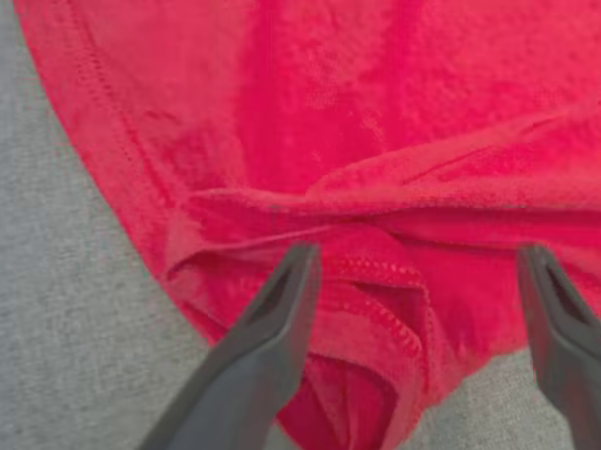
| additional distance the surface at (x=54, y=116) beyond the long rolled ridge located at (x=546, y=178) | 3.1 cm. |
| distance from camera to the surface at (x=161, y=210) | 15.8 cm. |
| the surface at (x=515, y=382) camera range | 14.2 cm. |
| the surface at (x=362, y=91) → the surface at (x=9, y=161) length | 11.1 cm. |
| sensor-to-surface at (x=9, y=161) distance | 16.8 cm. |
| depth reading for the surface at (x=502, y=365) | 14.4 cm. |
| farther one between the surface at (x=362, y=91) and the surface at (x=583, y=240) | The surface at (x=362, y=91). |
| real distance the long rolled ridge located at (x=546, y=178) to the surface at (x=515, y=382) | 6.4 cm. |
